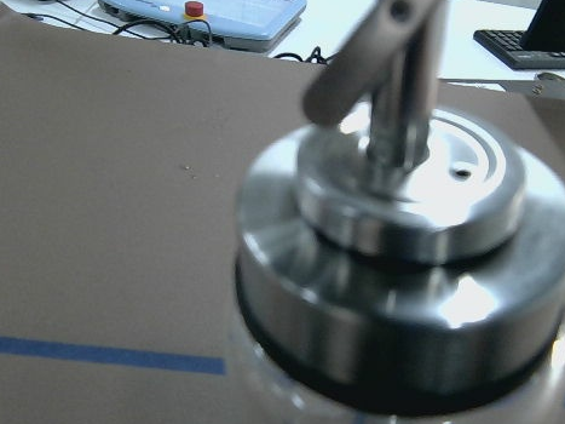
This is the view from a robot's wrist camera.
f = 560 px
Operator: Quick one: the surface at (411, 299) nearer the lens than the surface at (189, 200)? True or false?
Robot: True
Operator: Tell me the distance from the viewpoint to the surface at (303, 13).
Robot: 100.7 centimeters
Operator: Please report the distance between the lens and the surface at (320, 0).
Robot: 107.9 centimeters
Operator: The surface at (73, 227) to the surface at (303, 13), how far?
Robot: 74.9 centimeters
